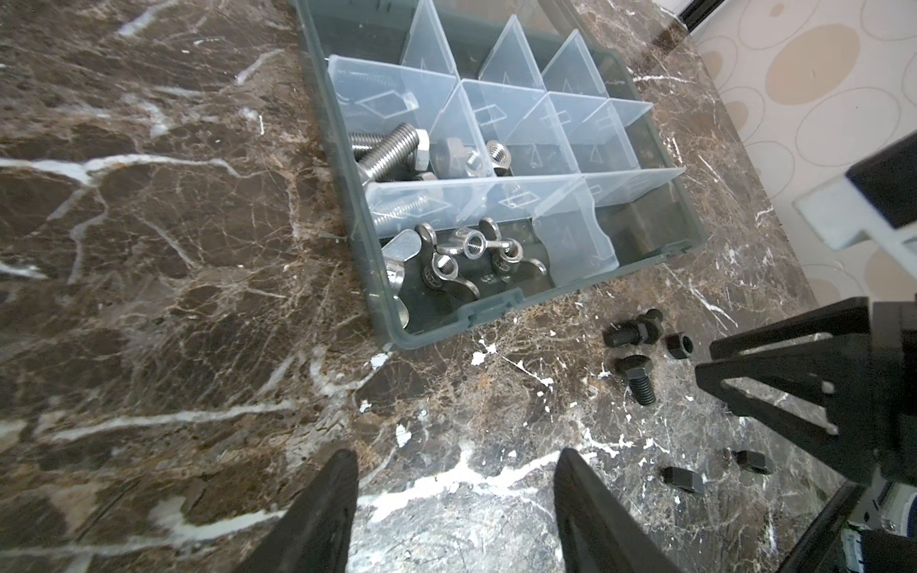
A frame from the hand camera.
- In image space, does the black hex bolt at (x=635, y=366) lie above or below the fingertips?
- Above.
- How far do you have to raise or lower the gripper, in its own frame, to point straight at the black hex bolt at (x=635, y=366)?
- Down: 7.5 cm.
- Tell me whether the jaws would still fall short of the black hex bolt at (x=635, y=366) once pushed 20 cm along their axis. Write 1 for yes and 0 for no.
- 0
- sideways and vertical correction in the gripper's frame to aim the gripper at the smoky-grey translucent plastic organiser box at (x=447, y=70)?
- Left: 0.4 cm, up: 10.9 cm.
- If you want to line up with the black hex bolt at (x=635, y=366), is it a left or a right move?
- Right.
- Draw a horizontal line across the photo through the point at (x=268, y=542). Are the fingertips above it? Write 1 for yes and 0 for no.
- 1.
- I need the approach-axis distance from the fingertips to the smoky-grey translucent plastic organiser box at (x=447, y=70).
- 16.5 cm.
